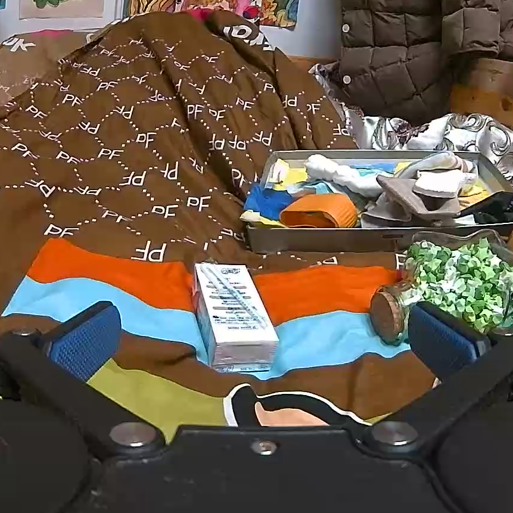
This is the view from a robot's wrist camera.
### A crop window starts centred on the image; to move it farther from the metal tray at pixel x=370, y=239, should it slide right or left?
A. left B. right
A

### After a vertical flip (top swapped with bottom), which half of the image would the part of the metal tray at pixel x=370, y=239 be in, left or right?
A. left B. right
B

